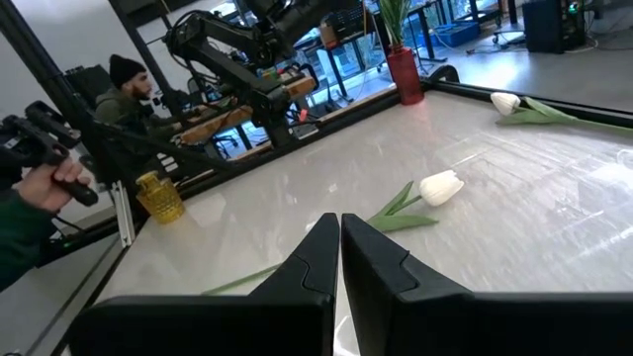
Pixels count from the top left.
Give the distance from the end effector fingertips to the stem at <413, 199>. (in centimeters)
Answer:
29.3
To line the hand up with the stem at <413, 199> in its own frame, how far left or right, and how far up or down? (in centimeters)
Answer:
right: 10.5 and down: 10.4
